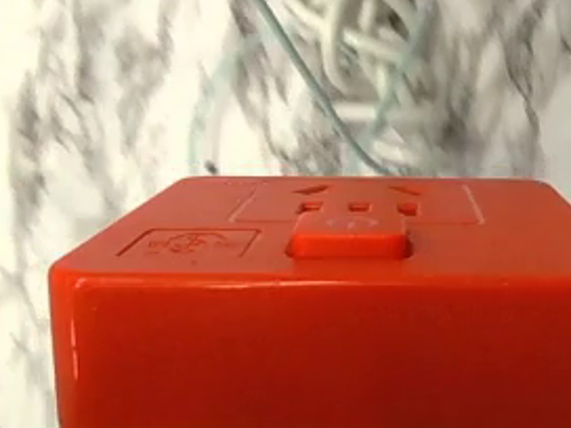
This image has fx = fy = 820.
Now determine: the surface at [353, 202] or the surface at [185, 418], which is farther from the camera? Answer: The surface at [353, 202]
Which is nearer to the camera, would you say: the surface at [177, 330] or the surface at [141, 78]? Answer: The surface at [177, 330]
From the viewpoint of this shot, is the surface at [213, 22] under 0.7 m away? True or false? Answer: True
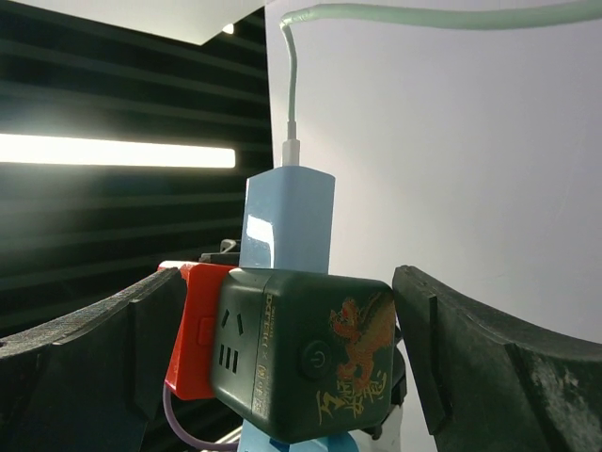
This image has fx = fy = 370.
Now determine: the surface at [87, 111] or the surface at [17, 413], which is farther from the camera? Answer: The surface at [87, 111]
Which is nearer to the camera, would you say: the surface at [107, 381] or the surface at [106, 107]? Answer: The surface at [107, 381]
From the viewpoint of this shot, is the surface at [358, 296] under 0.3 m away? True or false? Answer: True
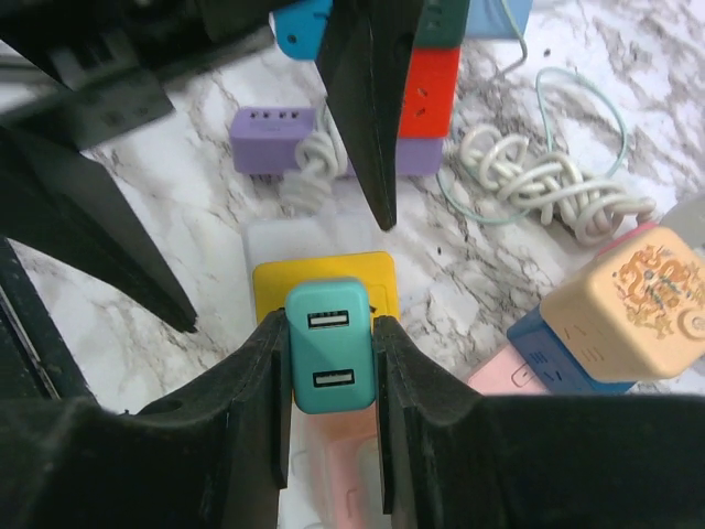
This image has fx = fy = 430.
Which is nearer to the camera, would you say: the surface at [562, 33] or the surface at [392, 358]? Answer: The surface at [392, 358]
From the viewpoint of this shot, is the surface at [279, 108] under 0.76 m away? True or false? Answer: True
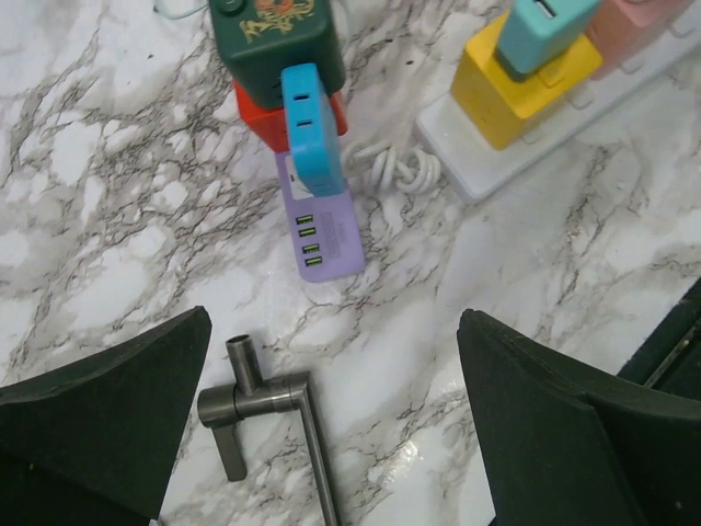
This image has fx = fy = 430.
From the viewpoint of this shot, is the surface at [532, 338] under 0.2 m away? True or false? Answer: False
